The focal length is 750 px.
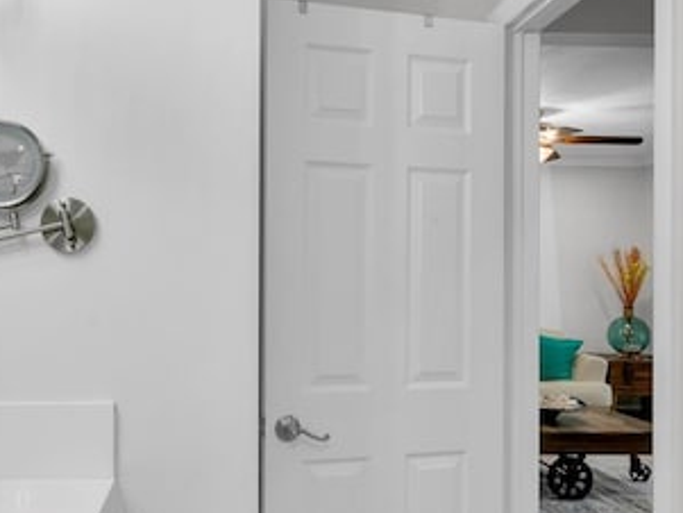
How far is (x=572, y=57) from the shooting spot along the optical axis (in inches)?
168

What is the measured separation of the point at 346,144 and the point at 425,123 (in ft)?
0.88

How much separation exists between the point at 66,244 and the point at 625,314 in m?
6.82

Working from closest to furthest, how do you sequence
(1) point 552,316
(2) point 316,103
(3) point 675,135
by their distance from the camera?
1. (3) point 675,135
2. (2) point 316,103
3. (1) point 552,316

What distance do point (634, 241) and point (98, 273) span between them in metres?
6.91

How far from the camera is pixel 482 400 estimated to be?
232 cm

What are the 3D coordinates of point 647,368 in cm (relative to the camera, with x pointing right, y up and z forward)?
(270, -101, 720)

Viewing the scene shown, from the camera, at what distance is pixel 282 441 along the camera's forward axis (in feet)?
6.76

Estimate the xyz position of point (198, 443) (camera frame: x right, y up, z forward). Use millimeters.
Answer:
(-342, -444, 1747)

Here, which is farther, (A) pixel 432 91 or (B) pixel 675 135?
(A) pixel 432 91

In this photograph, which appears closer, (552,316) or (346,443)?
(346,443)

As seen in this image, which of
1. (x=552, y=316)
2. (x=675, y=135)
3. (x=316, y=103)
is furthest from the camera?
(x=552, y=316)

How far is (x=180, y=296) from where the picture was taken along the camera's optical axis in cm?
174

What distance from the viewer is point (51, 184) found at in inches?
66.4

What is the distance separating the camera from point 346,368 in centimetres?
214

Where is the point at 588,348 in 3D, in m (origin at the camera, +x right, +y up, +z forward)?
(2.35, -0.90, 7.69)

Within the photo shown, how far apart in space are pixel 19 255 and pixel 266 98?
81cm

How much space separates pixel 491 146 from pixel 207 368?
114 centimetres

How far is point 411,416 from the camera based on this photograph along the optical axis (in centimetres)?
222

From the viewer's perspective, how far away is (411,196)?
2.24 meters

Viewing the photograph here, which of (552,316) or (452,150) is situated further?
(552,316)

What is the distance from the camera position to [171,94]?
5.71 feet

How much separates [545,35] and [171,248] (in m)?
1.88
